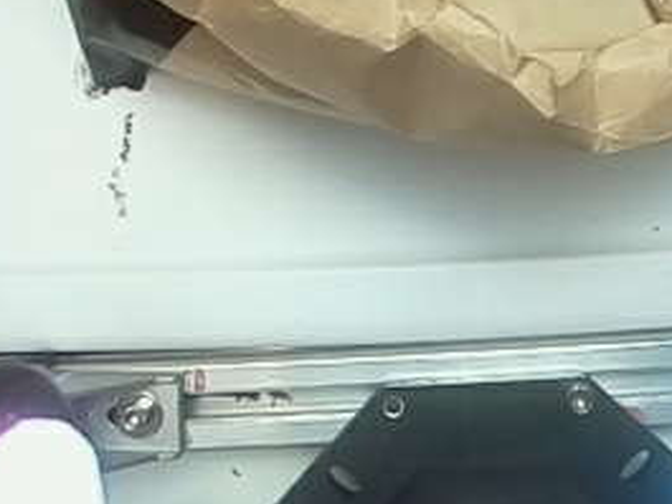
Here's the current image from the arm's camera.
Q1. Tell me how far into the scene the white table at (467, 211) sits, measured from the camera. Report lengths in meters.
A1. 0.281 m from the camera.

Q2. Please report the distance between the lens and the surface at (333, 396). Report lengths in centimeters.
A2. Somewhere near 29.2 cm.

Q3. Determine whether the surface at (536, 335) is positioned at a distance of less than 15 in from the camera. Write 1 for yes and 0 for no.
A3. 1

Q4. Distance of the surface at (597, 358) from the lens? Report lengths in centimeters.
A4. 28.5 cm, roughly.

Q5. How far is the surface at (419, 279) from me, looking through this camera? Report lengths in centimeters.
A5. Looks like 28.4 cm.

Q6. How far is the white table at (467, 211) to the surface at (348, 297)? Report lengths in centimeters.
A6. That's roughly 4.9 cm.

